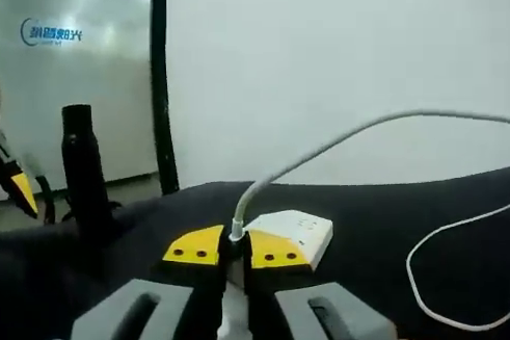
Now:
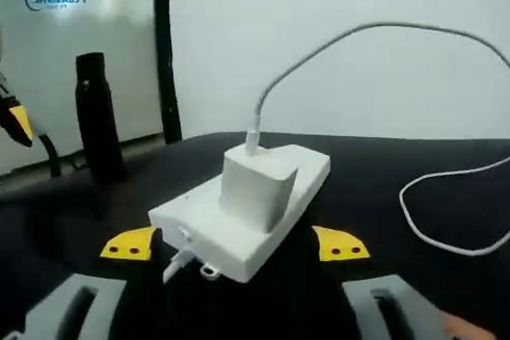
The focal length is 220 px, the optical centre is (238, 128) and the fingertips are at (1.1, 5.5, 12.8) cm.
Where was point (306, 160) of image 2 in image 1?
[305, 232]
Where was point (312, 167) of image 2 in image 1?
[312, 239]
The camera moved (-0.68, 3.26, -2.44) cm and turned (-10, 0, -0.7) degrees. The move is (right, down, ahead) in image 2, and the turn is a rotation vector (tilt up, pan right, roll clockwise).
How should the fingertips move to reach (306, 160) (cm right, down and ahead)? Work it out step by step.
In image 1: (305, 232)
Lens distortion: too large to triangulate
Depth by eye ≈ 25.0 cm
Right of the camera ≈ 8.1 cm
Down from the camera ≈ 3.8 cm
Offset = (right, down, depth) - fingertips = (8.1, 3.8, 25.0) - (1.1, 5.5, 12.8) = (7.0, -1.7, 12.2) cm
If I closed now, would that point be between the fingertips? no
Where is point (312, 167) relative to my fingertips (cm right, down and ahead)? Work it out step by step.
In image 1: (312, 239)
Lens distortion: too large to triangulate
Depth by eye ≈ 23.2 cm
Right of the camera ≈ 8.2 cm
Down from the camera ≈ 4.4 cm
Offset = (right, down, depth) - fingertips = (8.2, 4.4, 23.2) - (1.1, 5.5, 12.8) = (7.1, -1.1, 10.4) cm
If I closed now, would that point be between the fingertips? no
